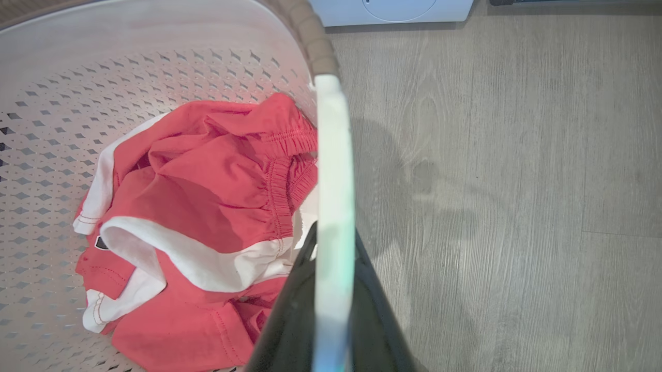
If I'm looking through this camera, how far away is point column 113, row 93? No need to be exact. Reply in plain English.
Approximately 19 cm.
In terms of depth, which comes first from the camera: point column 95, row 128 or point column 414, row 231? Reply in plain English.
Should be point column 95, row 128.
Give me the depth of point column 190, row 215. No need to be exact. Reply in plain English.
I'd estimate 16 cm.
Find the distance between point column 208, row 46 and point column 113, row 93. No need to be exact. Reply in plain English.
approx 10 cm
Estimate depth: point column 208, row 46. No need to be exact. Reply in plain English.
Roughly 16 cm.
